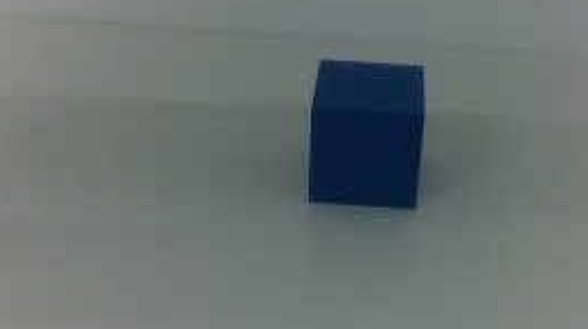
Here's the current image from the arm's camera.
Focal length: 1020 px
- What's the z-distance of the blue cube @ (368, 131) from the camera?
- approximately 45.6 centimeters
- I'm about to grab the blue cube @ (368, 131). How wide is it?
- approximately 5.0 centimeters
